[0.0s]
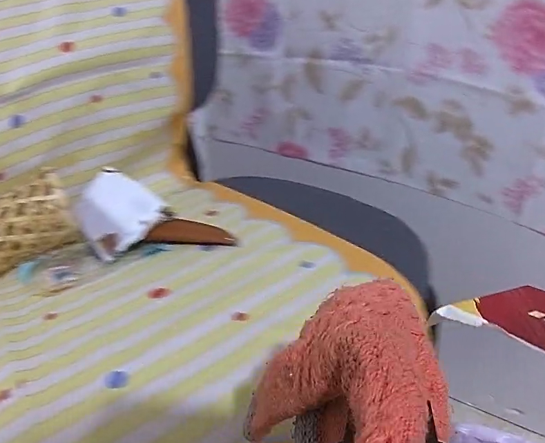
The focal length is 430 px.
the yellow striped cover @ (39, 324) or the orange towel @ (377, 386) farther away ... The yellow striped cover
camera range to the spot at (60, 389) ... 24.0 cm
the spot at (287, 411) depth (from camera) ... 13.7 cm
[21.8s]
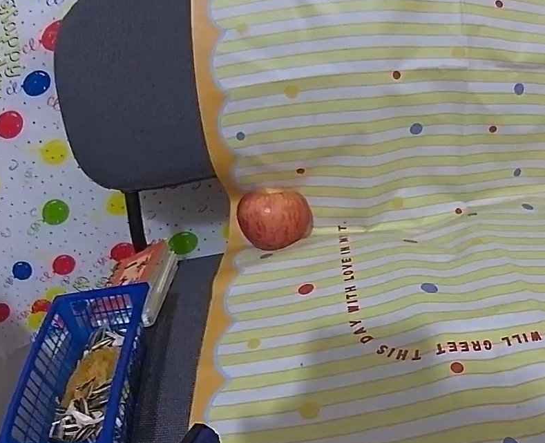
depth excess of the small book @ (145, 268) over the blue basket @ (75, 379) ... 11.1 cm
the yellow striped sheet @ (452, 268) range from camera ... 37.3 cm
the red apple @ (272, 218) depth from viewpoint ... 45.8 cm
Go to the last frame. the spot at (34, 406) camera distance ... 28.7 cm
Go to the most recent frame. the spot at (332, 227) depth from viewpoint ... 52.0 cm
